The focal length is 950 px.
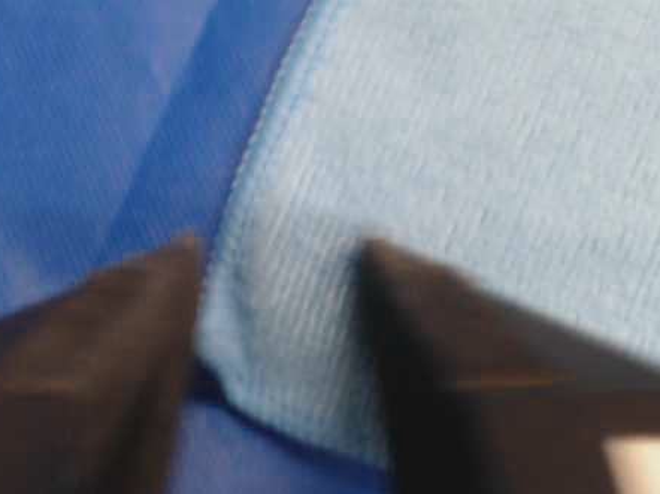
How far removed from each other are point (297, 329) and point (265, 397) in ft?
0.04

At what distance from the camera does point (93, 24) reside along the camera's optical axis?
0.486 feet

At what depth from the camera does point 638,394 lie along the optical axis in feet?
0.32

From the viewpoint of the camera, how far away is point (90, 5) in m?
0.15

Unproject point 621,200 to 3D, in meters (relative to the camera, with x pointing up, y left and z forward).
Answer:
(0.007, -0.043, 0.142)

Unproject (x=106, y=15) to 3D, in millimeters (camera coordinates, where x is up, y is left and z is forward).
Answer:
(37, 35, 148)

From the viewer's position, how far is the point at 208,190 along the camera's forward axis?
0.472ft

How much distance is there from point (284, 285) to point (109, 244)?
0.03m

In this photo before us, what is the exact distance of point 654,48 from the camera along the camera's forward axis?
5.72 inches

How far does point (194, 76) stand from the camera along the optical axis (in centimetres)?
14.8

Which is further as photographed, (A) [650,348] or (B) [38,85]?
(B) [38,85]

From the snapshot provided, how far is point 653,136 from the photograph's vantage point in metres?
0.14

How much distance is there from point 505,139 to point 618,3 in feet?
0.09

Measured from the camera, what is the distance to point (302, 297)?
0.459 feet

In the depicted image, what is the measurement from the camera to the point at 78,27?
0.486 feet

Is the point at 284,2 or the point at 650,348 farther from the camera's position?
the point at 284,2

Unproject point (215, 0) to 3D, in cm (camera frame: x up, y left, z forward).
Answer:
(3.9, 1.8, 14.9)

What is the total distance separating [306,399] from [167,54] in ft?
0.19

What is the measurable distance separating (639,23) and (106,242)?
88 millimetres
